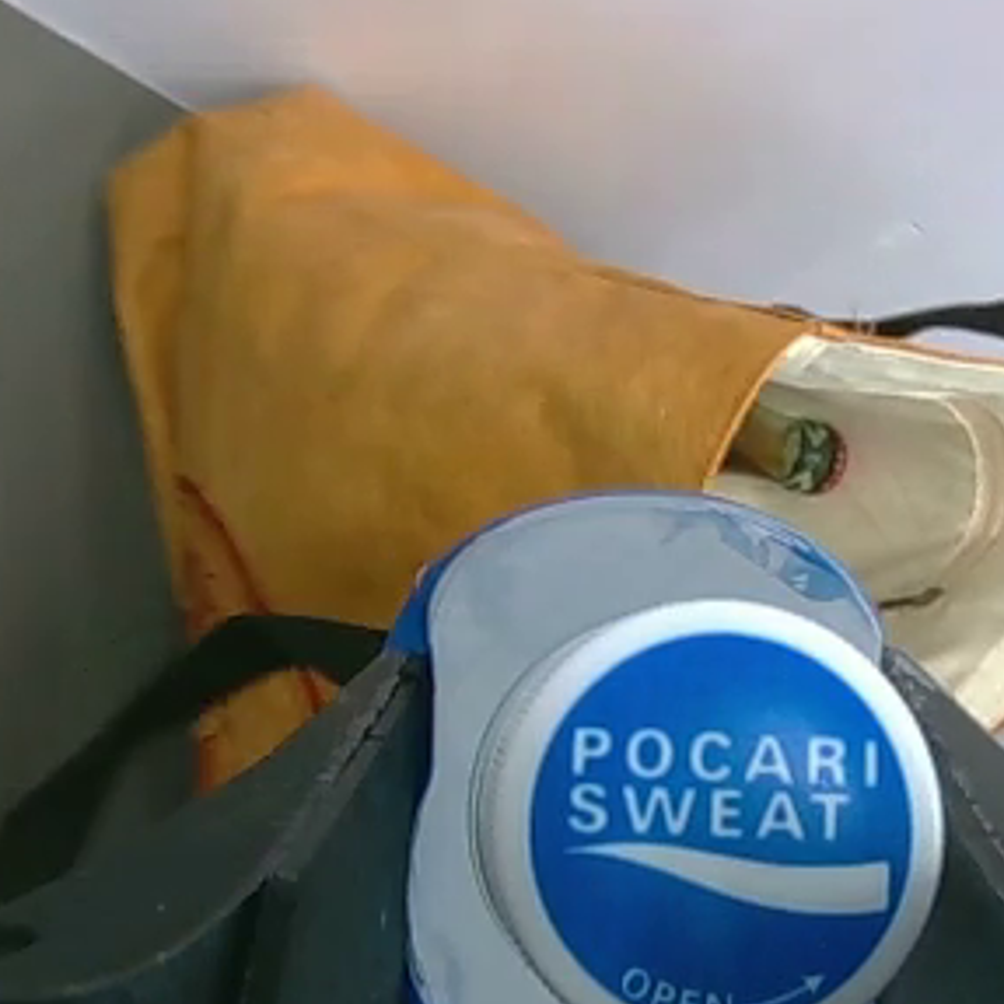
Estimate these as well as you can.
Between the strap seen at (40, 837) and the blue label seen at (725, 820), the lens is nearest to the blue label.
The width across the blue label seen at (725, 820) works out to 1 inch.
